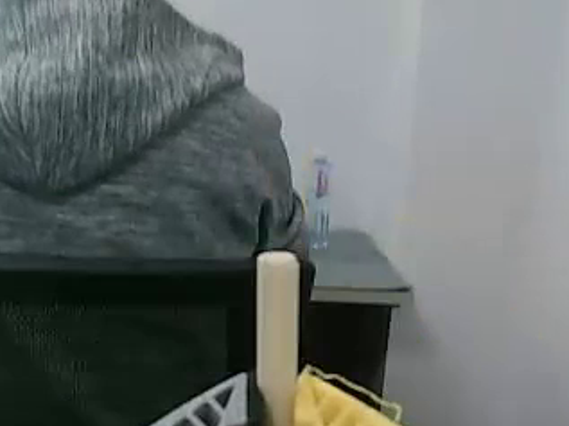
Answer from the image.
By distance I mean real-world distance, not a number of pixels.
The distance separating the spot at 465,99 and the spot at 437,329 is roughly 42.0 centimetres.
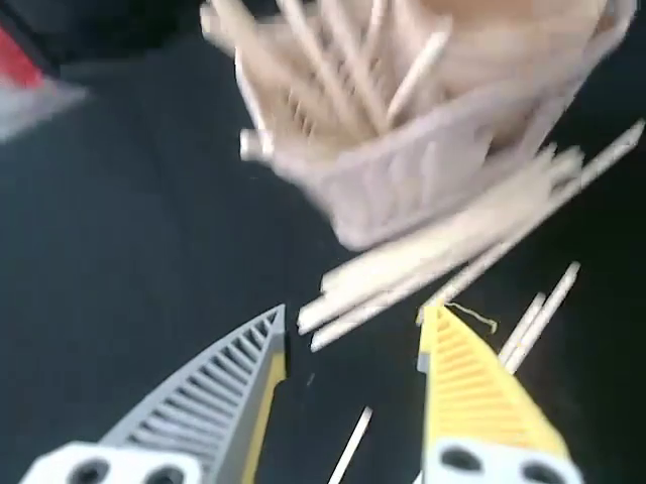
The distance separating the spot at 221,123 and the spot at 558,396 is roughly 30.5 centimetres.
